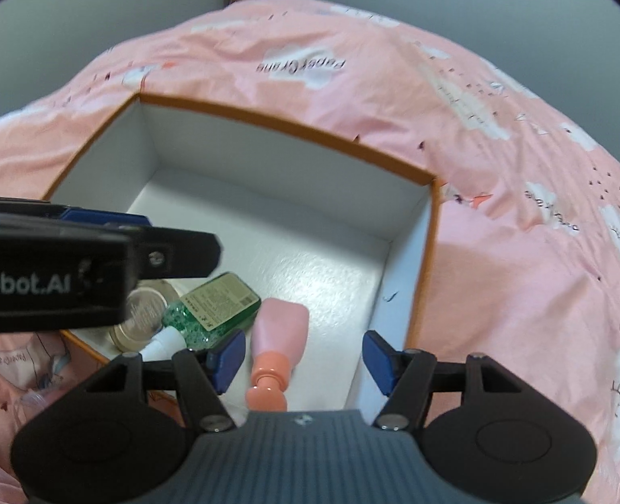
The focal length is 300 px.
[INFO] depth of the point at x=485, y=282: 9 inches
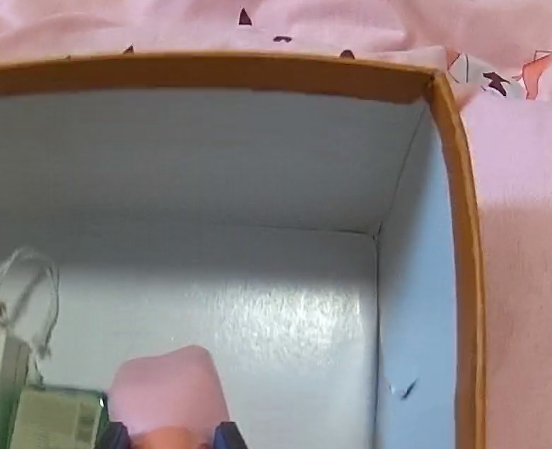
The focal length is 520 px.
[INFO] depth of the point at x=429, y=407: 6 inches
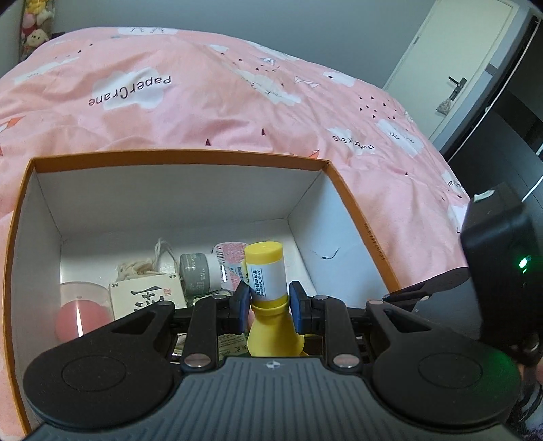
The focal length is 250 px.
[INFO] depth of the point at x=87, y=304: 6 inches
